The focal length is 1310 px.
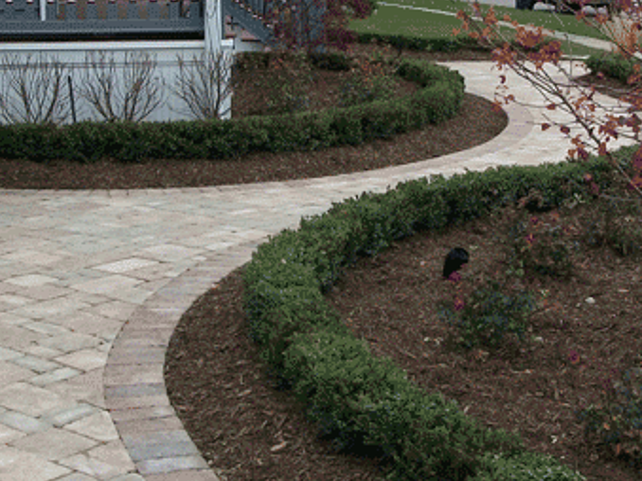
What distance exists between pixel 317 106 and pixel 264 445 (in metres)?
7.17

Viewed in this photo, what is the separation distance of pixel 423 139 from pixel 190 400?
6.18 meters

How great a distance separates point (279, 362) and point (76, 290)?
1.92m

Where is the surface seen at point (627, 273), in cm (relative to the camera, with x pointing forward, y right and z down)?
(658, 155, 17)

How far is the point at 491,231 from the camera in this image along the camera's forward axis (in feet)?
24.9

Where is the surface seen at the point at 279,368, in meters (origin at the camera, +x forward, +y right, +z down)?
(5.14, -0.16, 0.50)

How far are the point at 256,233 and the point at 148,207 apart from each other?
1.11m

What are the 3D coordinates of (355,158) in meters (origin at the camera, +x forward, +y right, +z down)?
(10.18, 0.27, -0.64)

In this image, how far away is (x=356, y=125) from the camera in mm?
10436

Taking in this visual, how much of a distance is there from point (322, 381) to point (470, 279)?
1382 mm

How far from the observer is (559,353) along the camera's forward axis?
5.34 meters

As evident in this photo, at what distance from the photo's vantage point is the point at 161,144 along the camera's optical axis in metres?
9.74

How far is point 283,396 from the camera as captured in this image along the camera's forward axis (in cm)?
507

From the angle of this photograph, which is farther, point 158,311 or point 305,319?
point 158,311

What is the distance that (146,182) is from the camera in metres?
9.36

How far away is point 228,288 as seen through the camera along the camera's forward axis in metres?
6.54

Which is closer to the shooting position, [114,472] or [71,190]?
[114,472]

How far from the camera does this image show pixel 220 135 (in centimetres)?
984

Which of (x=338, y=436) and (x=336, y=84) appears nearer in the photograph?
(x=338, y=436)

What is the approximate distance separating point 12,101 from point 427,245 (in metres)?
4.64

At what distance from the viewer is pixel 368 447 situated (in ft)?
14.8

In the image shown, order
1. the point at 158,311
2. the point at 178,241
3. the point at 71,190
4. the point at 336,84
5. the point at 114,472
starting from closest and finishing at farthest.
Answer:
the point at 114,472
the point at 158,311
the point at 178,241
the point at 71,190
the point at 336,84

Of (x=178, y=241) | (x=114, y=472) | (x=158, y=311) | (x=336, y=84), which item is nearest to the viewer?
(x=114, y=472)
